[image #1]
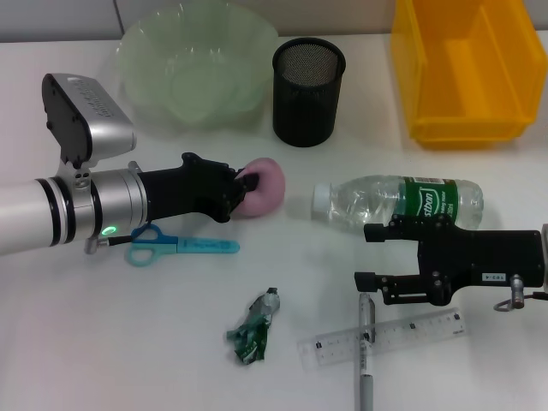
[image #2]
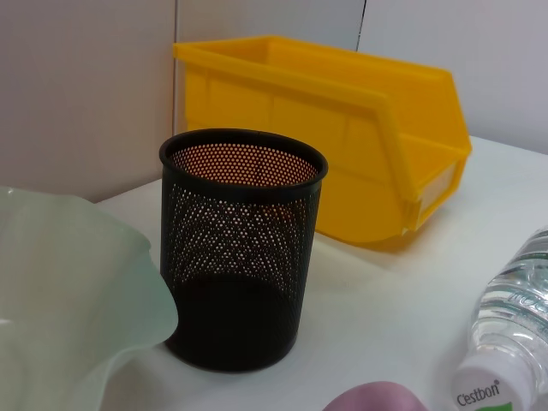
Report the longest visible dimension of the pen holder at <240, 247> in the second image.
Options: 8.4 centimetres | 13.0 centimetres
13.0 centimetres
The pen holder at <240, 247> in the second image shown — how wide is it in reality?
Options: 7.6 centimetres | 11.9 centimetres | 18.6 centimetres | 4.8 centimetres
7.6 centimetres
